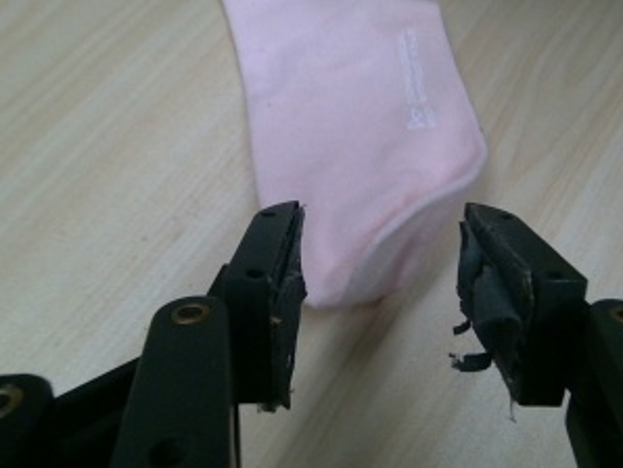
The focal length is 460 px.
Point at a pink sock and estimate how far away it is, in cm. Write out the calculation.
Pixel: (368, 141)
Edge pixels: (251, 142), (466, 99)
Size in pixels = sqrt((466 - 251)^2 + (142 - 99)^2) = 219 px
Real size: about 7.9 cm
Distance from the camera = focal length * real size / size in pixels = 460 * 7.9 / 219 = 16.6 cm
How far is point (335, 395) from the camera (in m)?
0.13
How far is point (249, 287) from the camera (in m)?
0.07
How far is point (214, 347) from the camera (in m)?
0.06
